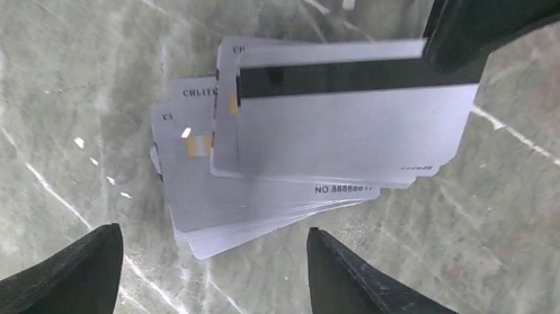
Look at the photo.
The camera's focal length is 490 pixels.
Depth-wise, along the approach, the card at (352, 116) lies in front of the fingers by 0.055 metres.
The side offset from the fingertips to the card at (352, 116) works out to 0.050 metres right.
